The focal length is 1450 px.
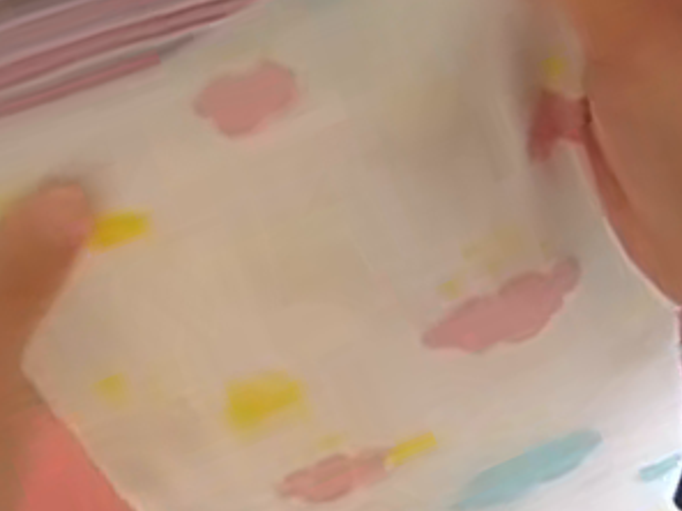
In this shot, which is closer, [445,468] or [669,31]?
[669,31]

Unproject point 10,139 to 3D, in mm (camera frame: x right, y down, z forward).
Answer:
(-84, -30, 384)

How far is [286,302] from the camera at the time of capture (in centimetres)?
44.4

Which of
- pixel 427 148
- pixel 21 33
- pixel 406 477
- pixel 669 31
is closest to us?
pixel 669 31

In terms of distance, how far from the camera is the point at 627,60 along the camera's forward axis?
0.378 metres

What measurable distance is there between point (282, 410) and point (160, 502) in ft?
0.168

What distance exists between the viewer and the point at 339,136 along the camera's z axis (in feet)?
1.312

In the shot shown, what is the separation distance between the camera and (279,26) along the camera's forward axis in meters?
0.379

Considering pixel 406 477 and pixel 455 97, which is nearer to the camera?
pixel 455 97

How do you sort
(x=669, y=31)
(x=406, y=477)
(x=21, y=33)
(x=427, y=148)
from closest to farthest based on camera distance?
1. (x=669, y=31)
2. (x=427, y=148)
3. (x=406, y=477)
4. (x=21, y=33)

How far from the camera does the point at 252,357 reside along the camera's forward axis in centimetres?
45.4

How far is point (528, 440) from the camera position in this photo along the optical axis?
54.7 centimetres

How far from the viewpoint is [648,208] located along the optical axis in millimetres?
396

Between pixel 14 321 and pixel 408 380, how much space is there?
5.88 inches

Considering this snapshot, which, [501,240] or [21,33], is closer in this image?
[501,240]

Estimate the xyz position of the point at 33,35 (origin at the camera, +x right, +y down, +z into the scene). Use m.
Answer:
(-0.298, -0.214, 1.458)

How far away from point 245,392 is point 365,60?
125 millimetres

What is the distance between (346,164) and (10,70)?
1084 millimetres

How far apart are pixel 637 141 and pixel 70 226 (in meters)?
0.151

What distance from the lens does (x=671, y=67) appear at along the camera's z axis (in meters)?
0.374

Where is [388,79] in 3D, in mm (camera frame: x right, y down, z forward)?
(13, -48, 397)

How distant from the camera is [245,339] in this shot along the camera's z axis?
44.9 centimetres

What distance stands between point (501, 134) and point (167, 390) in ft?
0.423
